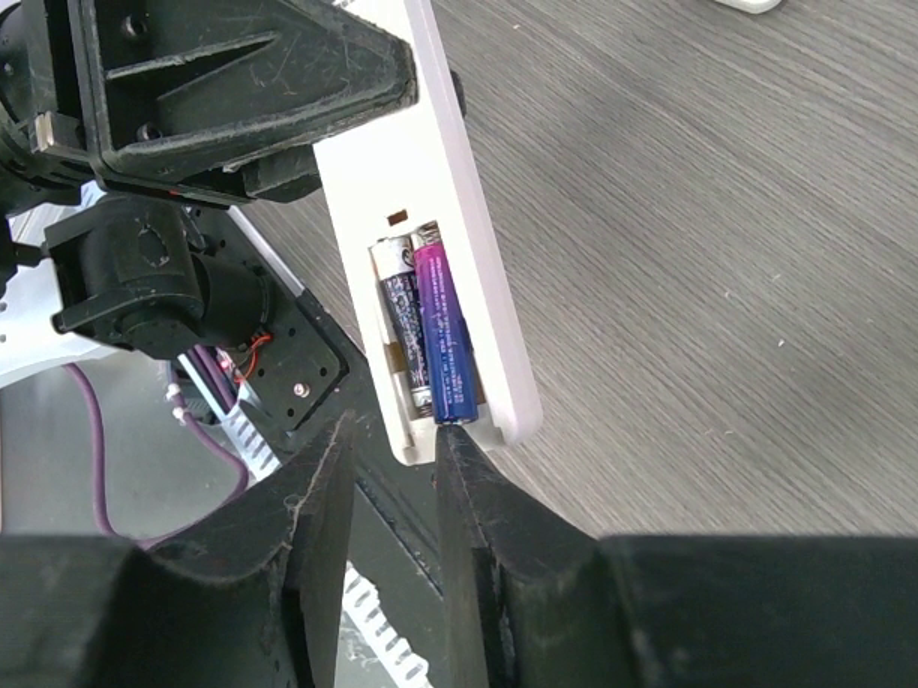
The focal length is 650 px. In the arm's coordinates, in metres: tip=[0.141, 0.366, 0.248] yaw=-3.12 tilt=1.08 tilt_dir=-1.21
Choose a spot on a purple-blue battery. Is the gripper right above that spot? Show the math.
Purple-blue battery: pixel (447, 348)
Where the gripper would land: (418, 434)
Gap right in the picture ≈ 0.011 m
Gap up in the picture ≈ 0.020 m
Picture right, in the arm's axes = (cos(yaw), sin(yaw)) = (cos(-3.12), sin(-3.12)) = (-1.000, -0.022)
Picture up, in the arm's axes = (-sin(yaw), cos(yaw)) = (0.022, -1.000)
Move = gap right · picture right + gap up · picture up = 0.011 · (-1.000, -0.022) + 0.020 · (0.022, -1.000) = (-0.011, -0.020) m
Goal = tip + move = (0.141, 0.366) + (-0.011, -0.020) = (0.130, 0.346) m
Distance to move = √((-0.011)² + (-0.020)²) = 0.023 m
Lined up (within 0.02 m)? 0.023 ≥ 0.02, so no
